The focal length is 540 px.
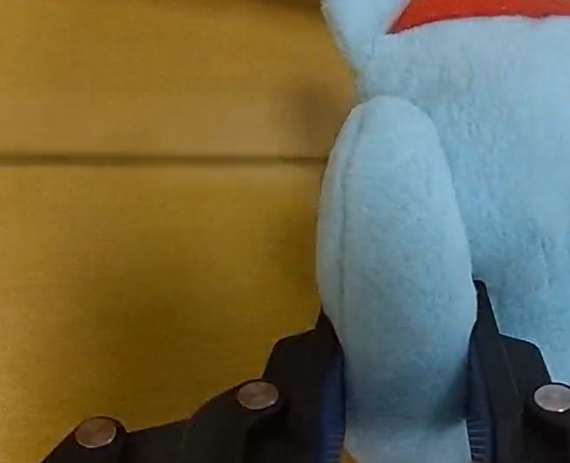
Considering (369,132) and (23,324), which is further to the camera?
(23,324)

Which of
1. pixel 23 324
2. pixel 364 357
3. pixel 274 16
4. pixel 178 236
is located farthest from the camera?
pixel 274 16

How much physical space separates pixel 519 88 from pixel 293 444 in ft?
0.261

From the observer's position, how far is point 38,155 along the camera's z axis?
0.168 meters

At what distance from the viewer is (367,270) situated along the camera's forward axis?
0.094m

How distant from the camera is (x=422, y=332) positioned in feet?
0.304

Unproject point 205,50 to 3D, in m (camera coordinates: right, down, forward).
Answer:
(-0.035, -0.074, 0.214)

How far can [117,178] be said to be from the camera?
183 millimetres

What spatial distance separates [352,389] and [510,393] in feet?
0.100

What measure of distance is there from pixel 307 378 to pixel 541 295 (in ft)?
0.168

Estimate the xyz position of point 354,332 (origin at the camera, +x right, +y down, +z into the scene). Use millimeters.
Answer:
(12, 18, 96)

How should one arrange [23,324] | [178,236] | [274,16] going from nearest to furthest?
[23,324]
[178,236]
[274,16]

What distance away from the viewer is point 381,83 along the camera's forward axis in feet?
0.358

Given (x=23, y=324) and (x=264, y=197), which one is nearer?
(x=23, y=324)

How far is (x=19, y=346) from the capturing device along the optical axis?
15.1cm

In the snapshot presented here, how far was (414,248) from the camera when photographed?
92mm

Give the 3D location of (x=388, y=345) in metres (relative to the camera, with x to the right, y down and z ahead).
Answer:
(0.018, 0.021, 0.094)

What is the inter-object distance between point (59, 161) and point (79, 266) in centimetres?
3.6

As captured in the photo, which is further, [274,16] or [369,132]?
[274,16]

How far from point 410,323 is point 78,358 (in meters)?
0.115

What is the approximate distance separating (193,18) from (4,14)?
0.082 meters

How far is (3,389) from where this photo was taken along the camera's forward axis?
14.5cm

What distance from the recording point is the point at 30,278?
6.24 inches
